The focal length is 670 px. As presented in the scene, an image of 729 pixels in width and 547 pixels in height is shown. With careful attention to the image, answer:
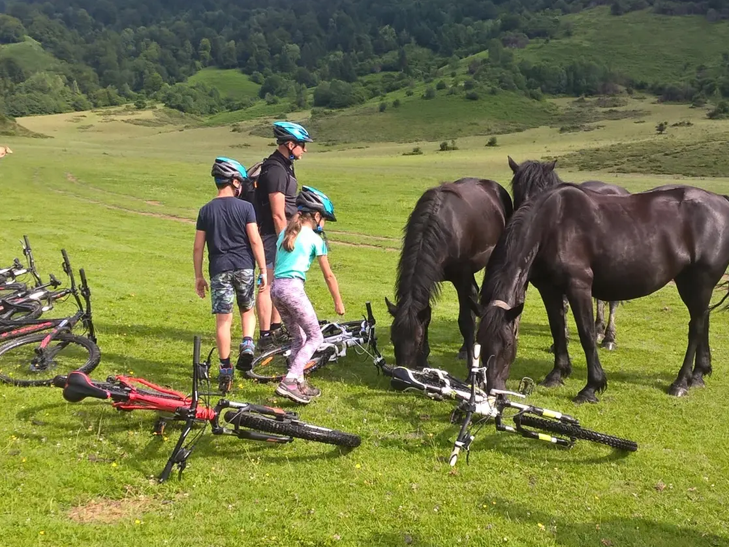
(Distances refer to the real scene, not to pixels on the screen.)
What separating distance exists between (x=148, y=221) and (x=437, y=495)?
22024 mm

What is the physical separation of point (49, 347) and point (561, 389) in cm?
653

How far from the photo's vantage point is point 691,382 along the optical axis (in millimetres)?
8992

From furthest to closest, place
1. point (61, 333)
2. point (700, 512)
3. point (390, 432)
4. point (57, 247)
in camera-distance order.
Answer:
1. point (57, 247)
2. point (61, 333)
3. point (390, 432)
4. point (700, 512)

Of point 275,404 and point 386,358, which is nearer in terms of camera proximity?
point 275,404

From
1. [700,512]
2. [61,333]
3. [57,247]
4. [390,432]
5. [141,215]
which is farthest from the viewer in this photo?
[141,215]

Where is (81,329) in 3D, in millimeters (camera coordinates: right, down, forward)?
(-4321, 872, 10624)

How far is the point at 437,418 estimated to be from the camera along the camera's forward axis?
7.49 metres

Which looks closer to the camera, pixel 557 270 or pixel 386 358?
pixel 557 270

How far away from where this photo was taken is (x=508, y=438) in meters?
7.01

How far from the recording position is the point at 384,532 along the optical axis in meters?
5.27

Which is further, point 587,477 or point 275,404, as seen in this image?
point 275,404

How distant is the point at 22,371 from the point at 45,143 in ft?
237

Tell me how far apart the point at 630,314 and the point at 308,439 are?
32.1ft

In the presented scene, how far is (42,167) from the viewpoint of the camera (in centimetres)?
4294

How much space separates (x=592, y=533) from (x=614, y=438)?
1413 millimetres

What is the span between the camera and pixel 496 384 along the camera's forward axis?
7038mm

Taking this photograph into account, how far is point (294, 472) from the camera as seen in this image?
617 cm

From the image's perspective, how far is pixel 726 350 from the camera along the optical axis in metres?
11.1

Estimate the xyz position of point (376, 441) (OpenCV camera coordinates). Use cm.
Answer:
(13, 175, 691)

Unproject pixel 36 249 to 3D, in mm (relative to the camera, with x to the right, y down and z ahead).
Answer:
(-8395, -627, 17902)

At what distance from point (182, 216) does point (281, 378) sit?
69.9 ft

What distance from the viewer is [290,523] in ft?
17.5
